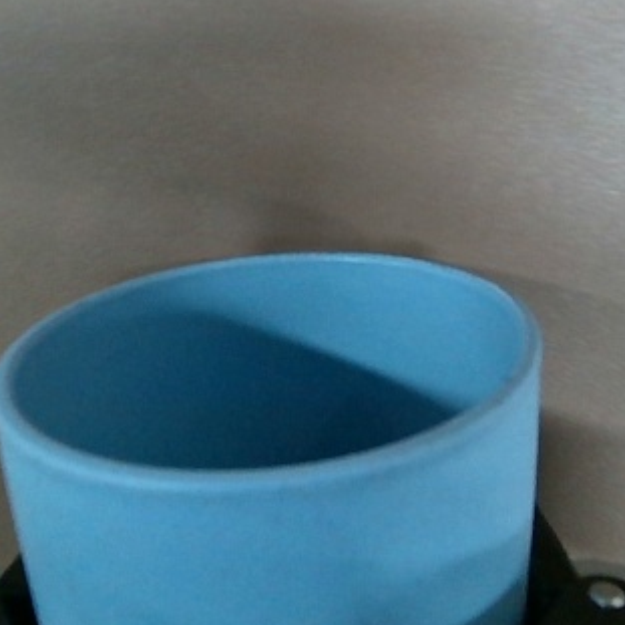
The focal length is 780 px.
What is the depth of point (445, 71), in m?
0.14
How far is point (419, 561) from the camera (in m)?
0.09
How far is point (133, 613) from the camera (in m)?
0.09
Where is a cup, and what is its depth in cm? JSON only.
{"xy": [272, 529], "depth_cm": 8.2}
